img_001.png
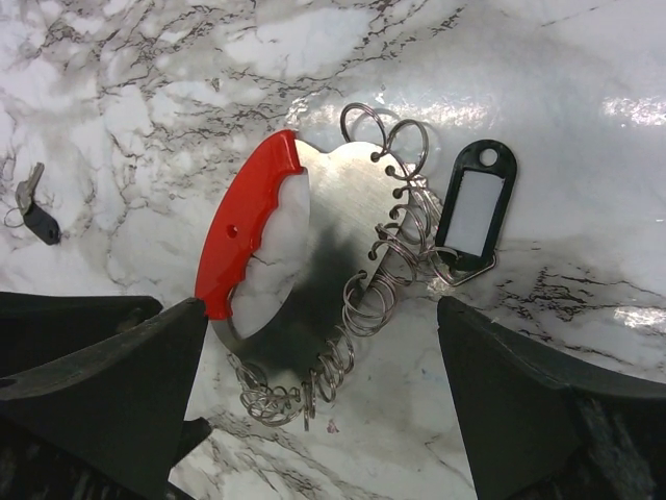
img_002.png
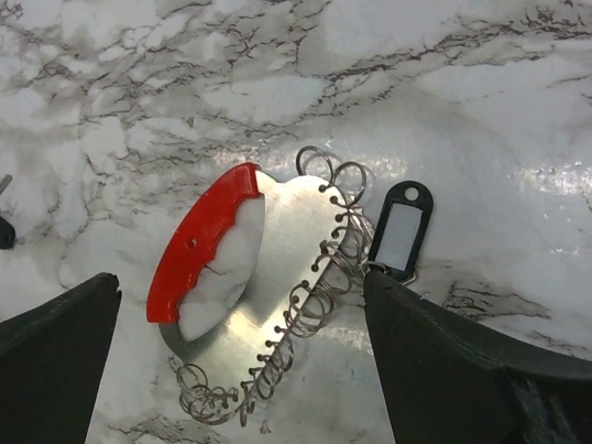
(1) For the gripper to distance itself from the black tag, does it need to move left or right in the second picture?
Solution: left
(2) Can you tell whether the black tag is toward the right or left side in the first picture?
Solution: left
